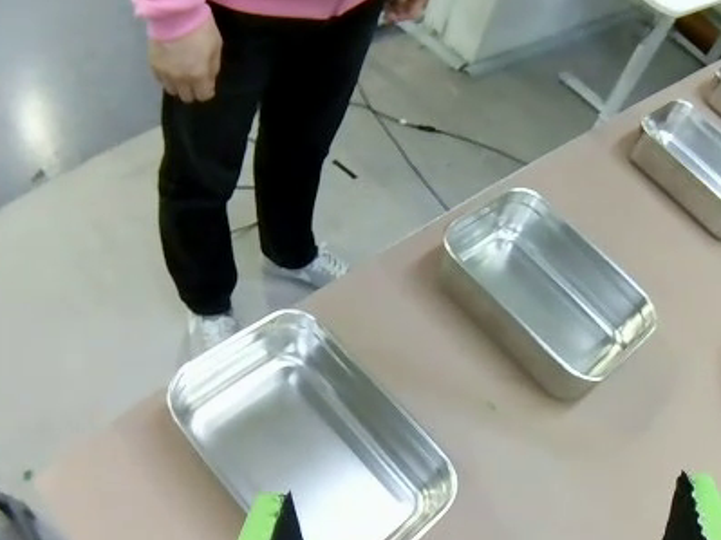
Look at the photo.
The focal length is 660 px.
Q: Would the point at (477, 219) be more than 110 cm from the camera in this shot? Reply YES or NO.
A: NO
